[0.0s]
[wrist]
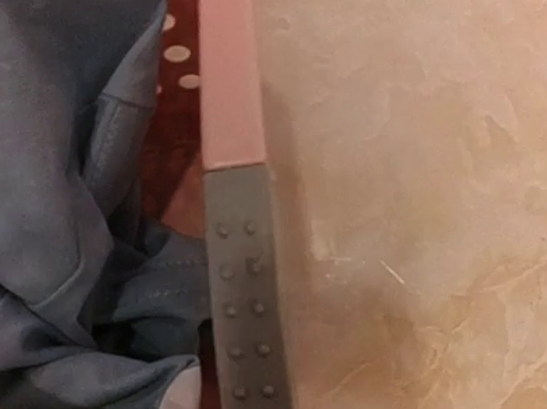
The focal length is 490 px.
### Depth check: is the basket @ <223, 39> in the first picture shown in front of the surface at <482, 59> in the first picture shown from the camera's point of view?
Yes

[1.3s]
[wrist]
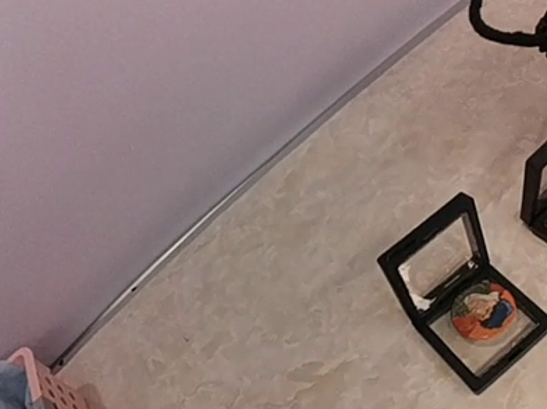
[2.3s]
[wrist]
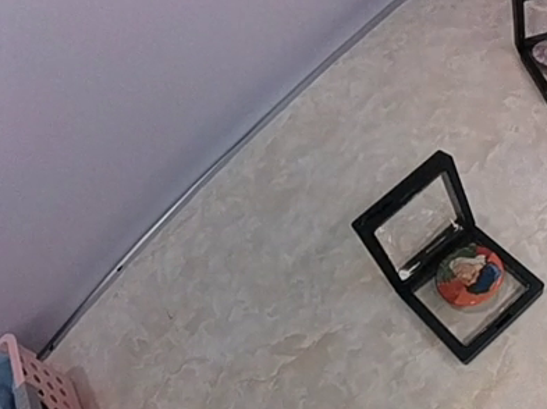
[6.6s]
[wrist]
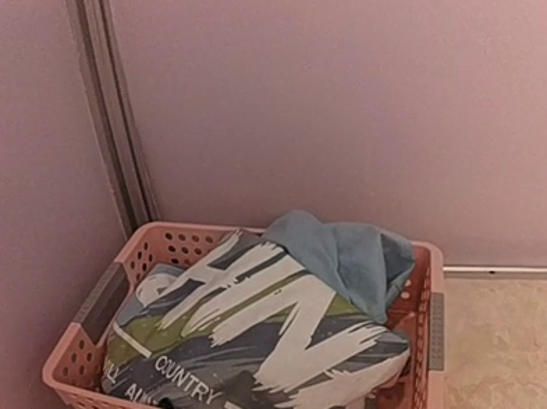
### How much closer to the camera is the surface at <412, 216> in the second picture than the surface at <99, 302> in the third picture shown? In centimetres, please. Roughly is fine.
7

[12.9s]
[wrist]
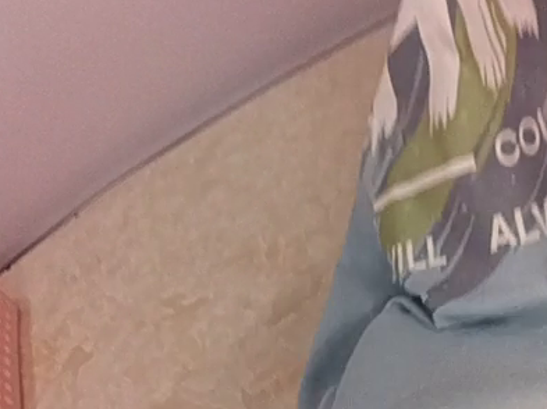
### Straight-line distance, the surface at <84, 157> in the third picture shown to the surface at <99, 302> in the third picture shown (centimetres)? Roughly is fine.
14

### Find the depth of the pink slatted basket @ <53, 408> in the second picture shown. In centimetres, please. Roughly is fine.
33

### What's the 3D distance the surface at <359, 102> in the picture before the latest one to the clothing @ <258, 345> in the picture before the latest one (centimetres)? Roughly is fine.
25

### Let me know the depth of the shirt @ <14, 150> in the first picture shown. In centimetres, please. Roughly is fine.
9

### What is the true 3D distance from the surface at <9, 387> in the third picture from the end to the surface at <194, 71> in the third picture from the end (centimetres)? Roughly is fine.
33

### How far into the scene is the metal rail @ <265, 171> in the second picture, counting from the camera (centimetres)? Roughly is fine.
51

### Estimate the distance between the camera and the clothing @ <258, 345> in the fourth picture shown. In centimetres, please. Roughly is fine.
32

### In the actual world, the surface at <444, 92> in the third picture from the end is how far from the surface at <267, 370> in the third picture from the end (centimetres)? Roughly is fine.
28

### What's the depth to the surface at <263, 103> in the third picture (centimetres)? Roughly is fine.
52

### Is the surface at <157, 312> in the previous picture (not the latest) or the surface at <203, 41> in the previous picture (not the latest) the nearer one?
surface at <157, 312> in the previous picture (not the latest)

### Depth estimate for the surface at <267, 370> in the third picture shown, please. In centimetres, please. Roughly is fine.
33

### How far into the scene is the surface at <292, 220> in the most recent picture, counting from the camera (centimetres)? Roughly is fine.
44

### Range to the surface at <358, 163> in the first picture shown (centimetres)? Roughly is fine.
17

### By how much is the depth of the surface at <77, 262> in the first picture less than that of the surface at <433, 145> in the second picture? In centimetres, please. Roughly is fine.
32

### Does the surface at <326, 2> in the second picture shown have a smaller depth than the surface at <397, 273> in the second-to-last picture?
No

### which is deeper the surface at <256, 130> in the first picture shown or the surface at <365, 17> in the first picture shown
surface at <365, 17> in the first picture shown

